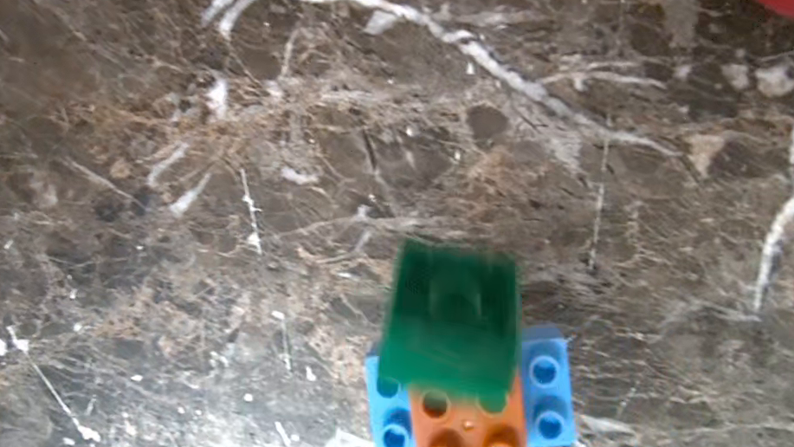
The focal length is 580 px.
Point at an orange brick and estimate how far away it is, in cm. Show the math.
Location: (470, 445)
Endpoints: (414, 439), (525, 427)
Size in pixels = √((525 - 414)² + (439 - 427)²) = 112 px
Real size ≈ 3.2 cm
Distance from the camera = focal length · real size / size in pixels = 580 · 3.2 / 112 = 16.6 cm
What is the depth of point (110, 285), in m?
0.26
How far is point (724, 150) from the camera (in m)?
0.23
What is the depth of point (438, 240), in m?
0.24
